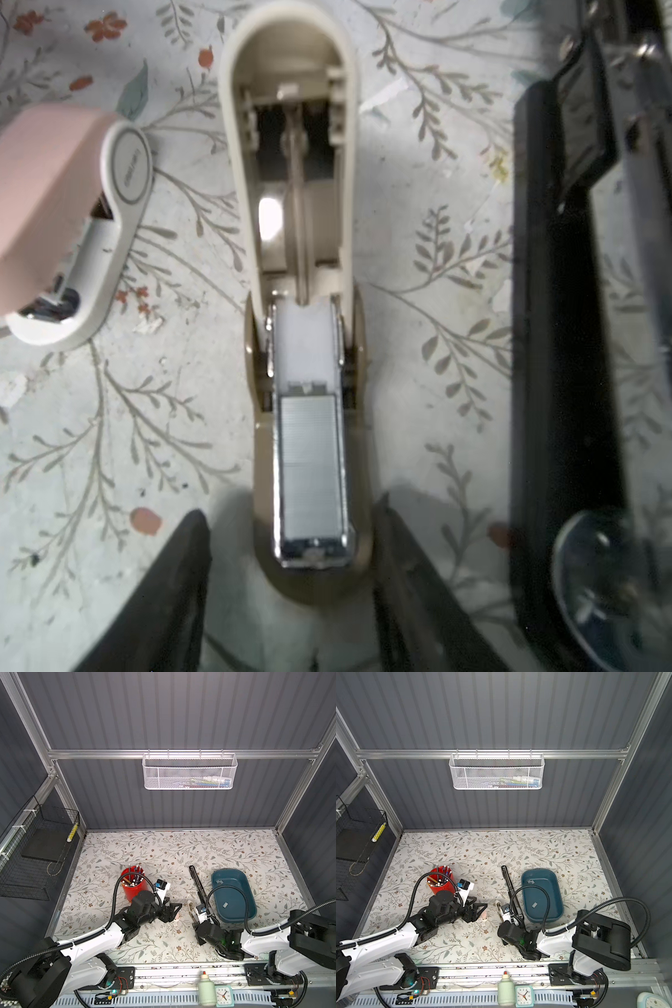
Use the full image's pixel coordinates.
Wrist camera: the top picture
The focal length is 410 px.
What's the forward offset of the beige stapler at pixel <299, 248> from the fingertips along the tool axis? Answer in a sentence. The beige stapler at pixel <299, 248> is 0.8 inches ahead.
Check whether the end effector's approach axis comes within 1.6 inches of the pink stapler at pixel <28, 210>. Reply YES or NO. NO
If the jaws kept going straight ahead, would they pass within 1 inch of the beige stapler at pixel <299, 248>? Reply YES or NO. NO
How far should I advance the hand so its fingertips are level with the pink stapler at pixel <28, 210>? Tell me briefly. Roughly 1.2 inches.
